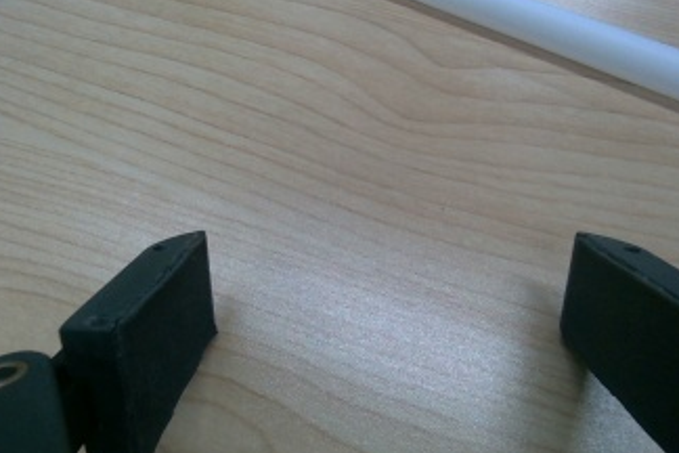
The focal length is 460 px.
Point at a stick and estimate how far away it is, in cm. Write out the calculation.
Position in the image: (598, 51)
Opposite edges: (579, 62), (594, 21)
Size in pixels = sqrt((594 - 579)^2 + (62 - 21)^2) = 44 px
Physical size: about 1.4 cm
Depth = focal length * physical size / size in pixels = 460 * 1.4 / 44 = 14.6 cm
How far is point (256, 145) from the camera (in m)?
0.128
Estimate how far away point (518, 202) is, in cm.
11.8
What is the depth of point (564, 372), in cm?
9.8
